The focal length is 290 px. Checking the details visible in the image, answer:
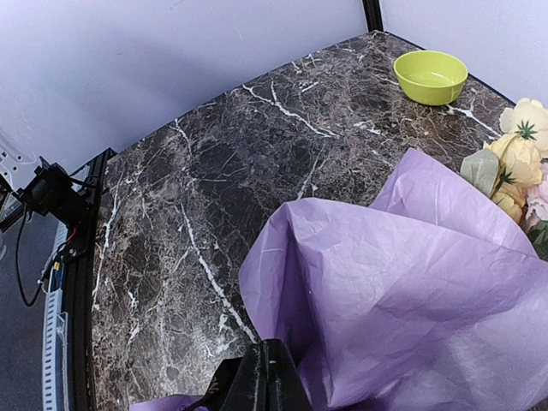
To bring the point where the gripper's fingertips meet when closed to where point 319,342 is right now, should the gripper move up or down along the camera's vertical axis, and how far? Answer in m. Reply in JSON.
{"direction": "down", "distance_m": 0.038}

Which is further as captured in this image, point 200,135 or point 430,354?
point 200,135

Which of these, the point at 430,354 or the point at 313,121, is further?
the point at 313,121

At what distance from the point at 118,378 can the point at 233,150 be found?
1.198ft

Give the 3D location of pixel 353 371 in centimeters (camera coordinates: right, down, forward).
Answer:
(5.0, 9.5, 14.6)

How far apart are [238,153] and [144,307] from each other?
26.1 cm

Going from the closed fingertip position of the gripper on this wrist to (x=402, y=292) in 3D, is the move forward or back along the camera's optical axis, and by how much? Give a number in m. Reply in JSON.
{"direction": "forward", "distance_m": 0.039}

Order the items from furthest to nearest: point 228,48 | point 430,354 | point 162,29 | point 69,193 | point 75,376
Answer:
point 228,48 > point 162,29 > point 69,193 > point 75,376 > point 430,354

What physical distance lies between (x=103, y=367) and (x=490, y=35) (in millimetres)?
737

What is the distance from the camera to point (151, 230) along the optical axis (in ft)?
1.34

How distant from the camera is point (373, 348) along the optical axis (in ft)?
0.47

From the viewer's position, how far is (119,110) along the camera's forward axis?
1.907 feet

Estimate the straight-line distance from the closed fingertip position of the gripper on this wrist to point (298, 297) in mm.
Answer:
95

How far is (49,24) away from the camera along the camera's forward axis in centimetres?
39.7

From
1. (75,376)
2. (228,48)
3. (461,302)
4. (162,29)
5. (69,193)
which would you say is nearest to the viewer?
(461,302)

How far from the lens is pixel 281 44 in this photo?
596mm

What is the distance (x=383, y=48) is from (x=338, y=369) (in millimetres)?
588

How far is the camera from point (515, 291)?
0.390 ft

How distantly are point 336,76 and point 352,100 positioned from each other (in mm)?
91

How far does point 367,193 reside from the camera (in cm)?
32.5

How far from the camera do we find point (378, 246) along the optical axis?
144mm

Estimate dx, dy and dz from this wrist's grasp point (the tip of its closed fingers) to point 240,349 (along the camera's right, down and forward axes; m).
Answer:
(-0.026, 0.089, 0.171)

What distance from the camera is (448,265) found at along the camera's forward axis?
4.89 inches

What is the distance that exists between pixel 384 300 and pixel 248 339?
0.18 metres

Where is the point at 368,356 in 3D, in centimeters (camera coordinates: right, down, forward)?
(5.8, 8.5, 14.4)

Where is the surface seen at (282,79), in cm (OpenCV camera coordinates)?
(3.3, -25.1, 54.3)
